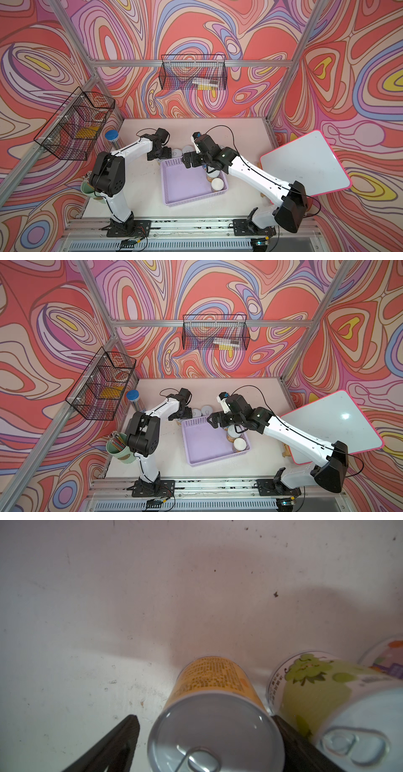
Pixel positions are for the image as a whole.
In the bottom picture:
Input: How far left/right must the TCP travel to sit in line with the green-label can at [315, 685]?
Output: right 0.071 m
Input: In the wrist-mounted camera's picture, how far above or below the tool's aim does the green-label can at [315, 685] appear?
Output: up 0.027 m
